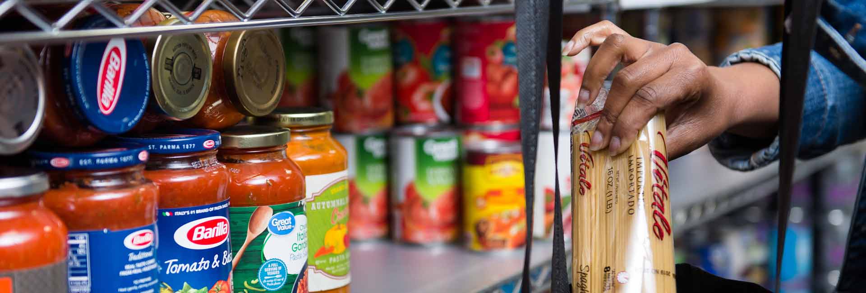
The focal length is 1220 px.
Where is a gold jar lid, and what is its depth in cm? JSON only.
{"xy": [180, 73], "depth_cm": 79.7}
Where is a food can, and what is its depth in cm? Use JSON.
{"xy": [424, 184], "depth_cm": 124.0}
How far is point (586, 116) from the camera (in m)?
0.778
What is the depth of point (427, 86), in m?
1.287
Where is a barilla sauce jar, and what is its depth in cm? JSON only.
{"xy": [94, 88], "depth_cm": 73.2}
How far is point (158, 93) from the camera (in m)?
0.782
